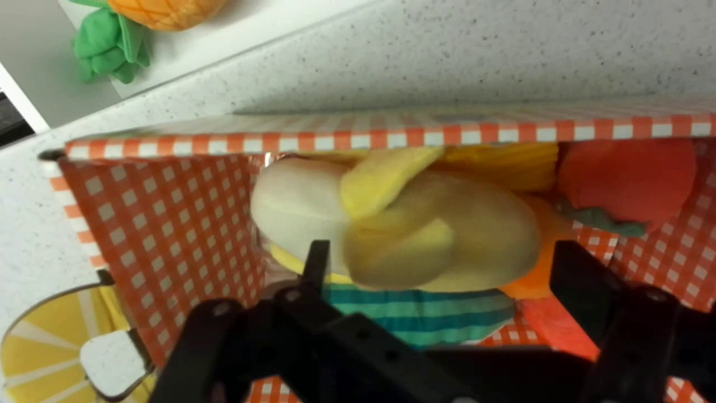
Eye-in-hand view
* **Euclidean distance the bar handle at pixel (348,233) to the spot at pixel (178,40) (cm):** Not in the image.
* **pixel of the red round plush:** (629,179)
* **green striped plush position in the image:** (414,315)
